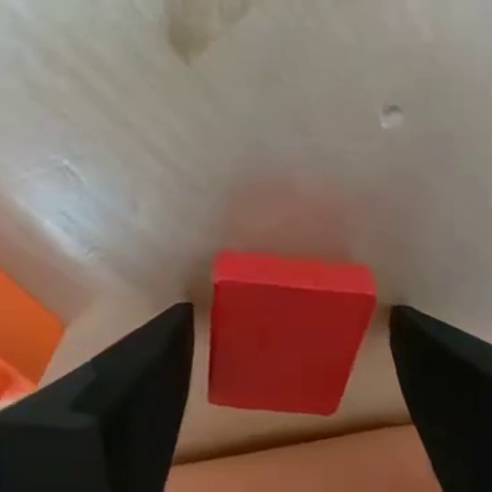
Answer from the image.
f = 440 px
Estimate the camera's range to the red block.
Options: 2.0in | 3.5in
3.5in
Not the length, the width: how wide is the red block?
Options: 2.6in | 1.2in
1.2in
